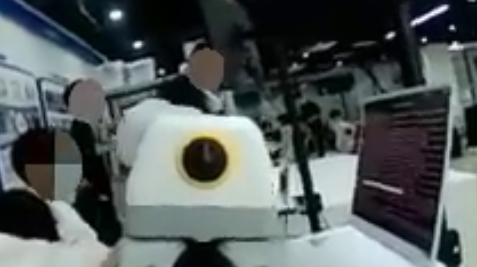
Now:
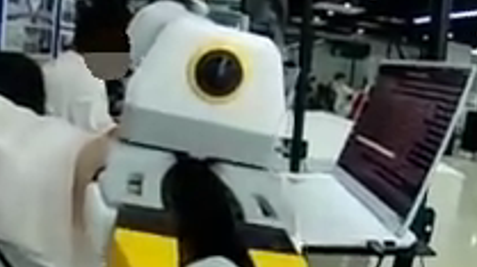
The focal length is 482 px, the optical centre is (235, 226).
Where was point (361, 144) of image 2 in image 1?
[370, 188]
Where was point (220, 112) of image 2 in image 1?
moved
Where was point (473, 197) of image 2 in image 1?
out of view
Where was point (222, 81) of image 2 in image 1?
moved
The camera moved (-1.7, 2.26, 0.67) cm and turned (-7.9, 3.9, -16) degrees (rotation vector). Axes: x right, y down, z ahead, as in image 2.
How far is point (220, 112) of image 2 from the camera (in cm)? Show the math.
In image 1: it moved, so can't triangulate
Estimated depth ≈ 21.6 cm
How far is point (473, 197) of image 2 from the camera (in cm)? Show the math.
In image 1: out of view, so can't triangulate
Estimated depth ≈ 464.6 cm
